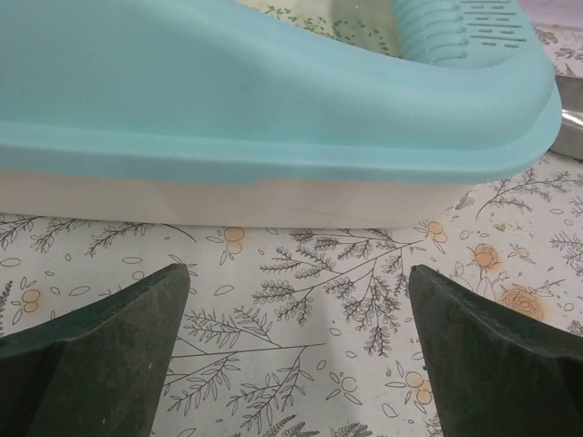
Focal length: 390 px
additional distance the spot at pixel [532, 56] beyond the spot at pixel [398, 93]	1.3 inches.
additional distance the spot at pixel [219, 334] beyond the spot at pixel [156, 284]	3.8 inches.
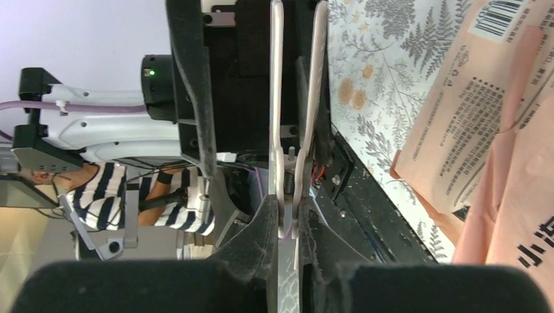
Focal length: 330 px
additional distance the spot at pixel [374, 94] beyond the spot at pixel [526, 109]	9.1 inches.
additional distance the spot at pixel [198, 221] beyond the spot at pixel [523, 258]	52.4 inches.
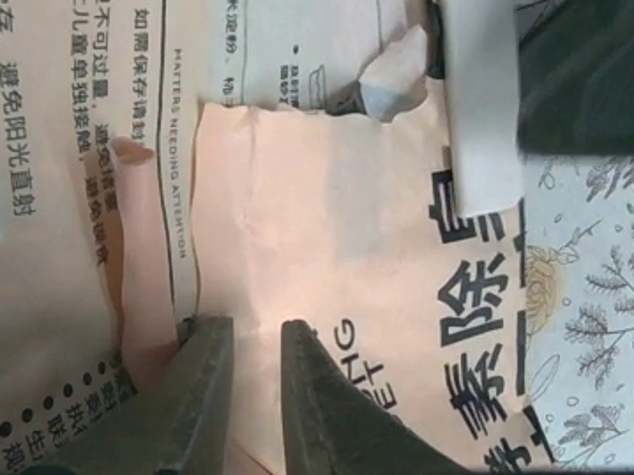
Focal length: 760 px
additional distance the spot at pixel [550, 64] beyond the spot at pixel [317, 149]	1.9 inches.
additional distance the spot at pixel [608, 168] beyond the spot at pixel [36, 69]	6.6 inches.
